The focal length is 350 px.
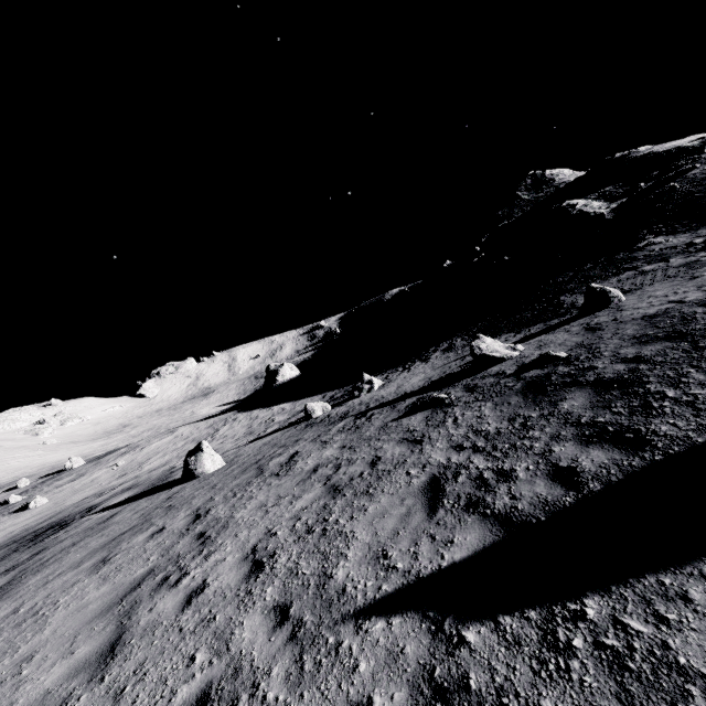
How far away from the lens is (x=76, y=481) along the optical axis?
28.9 meters

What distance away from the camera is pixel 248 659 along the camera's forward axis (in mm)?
3953

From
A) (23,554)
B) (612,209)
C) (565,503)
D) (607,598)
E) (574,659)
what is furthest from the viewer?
(612,209)

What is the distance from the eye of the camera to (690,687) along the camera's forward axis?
2.29 m

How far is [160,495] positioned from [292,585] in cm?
1070

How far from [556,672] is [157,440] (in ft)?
134

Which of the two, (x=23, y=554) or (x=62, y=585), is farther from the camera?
(x=23, y=554)

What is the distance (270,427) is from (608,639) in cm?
2255

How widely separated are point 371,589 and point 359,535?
118 centimetres

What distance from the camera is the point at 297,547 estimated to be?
5.75 meters

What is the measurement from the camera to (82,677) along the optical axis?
4.64 metres

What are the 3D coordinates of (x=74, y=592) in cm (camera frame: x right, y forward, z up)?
(-566, 717, -487)

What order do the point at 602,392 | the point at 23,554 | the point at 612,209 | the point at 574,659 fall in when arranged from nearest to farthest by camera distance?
the point at 574,659 → the point at 602,392 → the point at 23,554 → the point at 612,209

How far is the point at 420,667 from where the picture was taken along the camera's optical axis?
10.2 feet

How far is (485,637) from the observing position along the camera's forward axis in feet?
10.3

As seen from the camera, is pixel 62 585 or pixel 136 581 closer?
pixel 136 581

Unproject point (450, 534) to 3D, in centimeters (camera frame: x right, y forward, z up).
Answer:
(128, 461, -237)

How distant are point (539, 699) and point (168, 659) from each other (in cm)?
427

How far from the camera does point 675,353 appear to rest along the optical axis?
263 inches

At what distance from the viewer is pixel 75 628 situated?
5.87m

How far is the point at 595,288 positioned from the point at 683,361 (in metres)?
8.74

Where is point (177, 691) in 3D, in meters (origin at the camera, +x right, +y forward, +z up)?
(-1.93, 3.87, -3.71)
